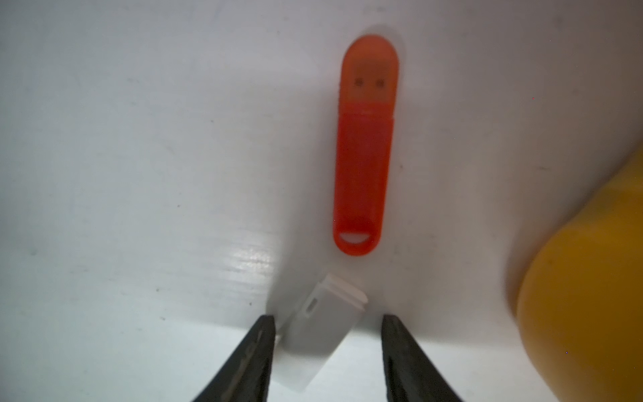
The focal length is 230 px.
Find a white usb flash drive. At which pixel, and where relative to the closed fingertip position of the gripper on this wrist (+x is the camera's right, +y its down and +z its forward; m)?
(320, 331), offset (-0.001, 0.000, -0.001)

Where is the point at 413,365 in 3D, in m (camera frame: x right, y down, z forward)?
(0.027, 0.046, 0.067)

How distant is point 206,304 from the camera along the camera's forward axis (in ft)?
0.301

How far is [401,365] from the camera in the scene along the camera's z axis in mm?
70

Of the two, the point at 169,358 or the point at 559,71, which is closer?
the point at 559,71

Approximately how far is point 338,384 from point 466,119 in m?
0.113

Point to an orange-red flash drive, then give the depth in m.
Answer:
(364,166), 0.073 m

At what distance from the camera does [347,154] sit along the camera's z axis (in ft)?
0.234

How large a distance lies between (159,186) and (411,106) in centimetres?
8.7

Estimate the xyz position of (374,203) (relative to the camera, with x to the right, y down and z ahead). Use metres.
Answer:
(0.018, 0.001, 0.077)

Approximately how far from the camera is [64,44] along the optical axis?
6.6 centimetres

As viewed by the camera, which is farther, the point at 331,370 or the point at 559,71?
the point at 331,370

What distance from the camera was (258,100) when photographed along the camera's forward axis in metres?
0.070

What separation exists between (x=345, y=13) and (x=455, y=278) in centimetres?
9.2

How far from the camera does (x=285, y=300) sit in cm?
9.0

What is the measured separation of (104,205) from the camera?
79 millimetres

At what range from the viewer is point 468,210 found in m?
0.079

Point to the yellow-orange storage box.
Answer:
(584, 278)

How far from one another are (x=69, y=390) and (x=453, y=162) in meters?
0.189
